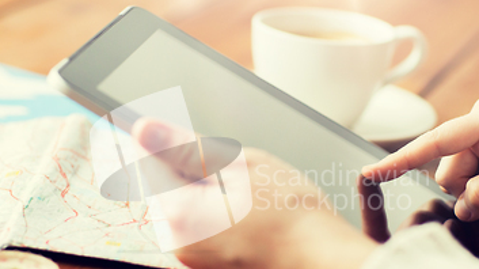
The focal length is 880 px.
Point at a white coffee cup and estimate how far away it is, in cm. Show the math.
Pixel: (331, 56)
Edge pixels: (253, 48), (417, 67)
Span in pixels = √((417 - 253)² + (67 - 48)²) = 165 px
True span ≈ 10.7 cm
Distance = focal length · true span / span in pixels = 880 · 10.7 / 165 = 57.1 cm
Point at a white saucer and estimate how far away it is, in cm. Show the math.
Pixel: (395, 117)
Edge pixels: (352, 128), (433, 109)
Span in pixels = √((433 - 352)² + (128 - 109)²) = 83 px
True span ≈ 5.7 cm
Distance = focal length · true span / span in pixels = 880 · 5.7 / 83 = 60.4 cm
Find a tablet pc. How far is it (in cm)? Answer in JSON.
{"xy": [232, 109], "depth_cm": 48.3}
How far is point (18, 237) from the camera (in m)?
0.44
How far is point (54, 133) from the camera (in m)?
0.53
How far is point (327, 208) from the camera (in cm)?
44.6
